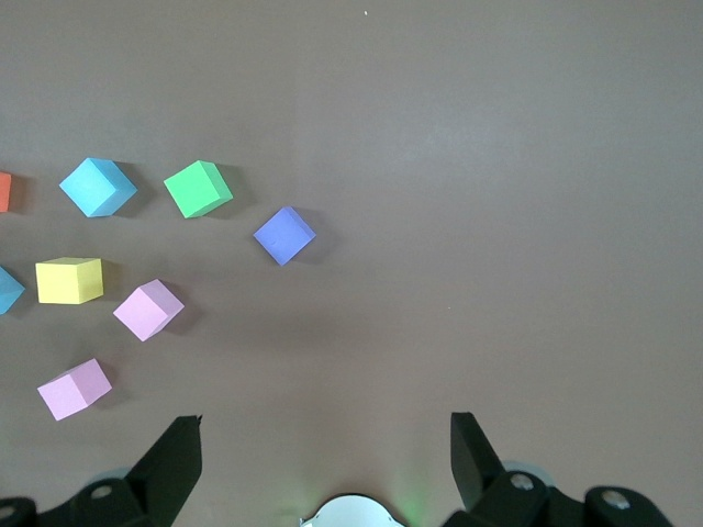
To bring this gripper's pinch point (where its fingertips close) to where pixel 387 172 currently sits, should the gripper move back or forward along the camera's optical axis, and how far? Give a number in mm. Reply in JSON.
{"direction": "forward", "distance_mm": 474}

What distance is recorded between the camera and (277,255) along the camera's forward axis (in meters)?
0.608

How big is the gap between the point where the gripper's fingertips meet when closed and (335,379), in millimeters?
552

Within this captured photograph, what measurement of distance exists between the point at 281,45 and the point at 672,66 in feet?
1.819

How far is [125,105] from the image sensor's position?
0.638 meters

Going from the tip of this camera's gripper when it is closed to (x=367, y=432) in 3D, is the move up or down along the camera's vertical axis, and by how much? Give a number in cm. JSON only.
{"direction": "down", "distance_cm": 22.1}

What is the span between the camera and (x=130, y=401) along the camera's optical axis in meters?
0.725

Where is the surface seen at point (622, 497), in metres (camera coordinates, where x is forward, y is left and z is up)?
(0.094, -0.060, -0.052)

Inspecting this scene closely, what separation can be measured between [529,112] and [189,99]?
502 millimetres

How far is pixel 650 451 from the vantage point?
69.7 cm

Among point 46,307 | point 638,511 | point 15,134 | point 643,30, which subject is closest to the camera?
point 638,511

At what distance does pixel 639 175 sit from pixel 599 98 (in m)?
0.128

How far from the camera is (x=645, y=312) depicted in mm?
656

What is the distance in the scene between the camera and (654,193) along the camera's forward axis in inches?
24.56

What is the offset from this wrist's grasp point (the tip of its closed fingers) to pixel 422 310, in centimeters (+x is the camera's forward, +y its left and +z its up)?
(50.9, -11.8, -1.1)

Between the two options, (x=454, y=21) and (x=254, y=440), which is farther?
(x=254, y=440)

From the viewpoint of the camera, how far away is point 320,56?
613 millimetres

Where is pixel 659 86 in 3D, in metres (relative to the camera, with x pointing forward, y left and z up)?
(0.598, -0.433, 0.254)

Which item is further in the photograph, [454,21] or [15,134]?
[15,134]

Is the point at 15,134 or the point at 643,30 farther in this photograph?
the point at 15,134

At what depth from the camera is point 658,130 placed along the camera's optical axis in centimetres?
60.8

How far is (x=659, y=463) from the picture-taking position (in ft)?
2.297

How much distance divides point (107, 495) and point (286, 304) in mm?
583

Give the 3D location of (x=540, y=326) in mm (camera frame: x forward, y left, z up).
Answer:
(669, -295, -97)

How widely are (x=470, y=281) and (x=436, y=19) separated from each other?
1.262ft

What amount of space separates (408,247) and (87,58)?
558mm

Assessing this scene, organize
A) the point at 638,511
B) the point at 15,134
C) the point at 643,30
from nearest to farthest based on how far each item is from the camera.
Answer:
the point at 638,511, the point at 643,30, the point at 15,134
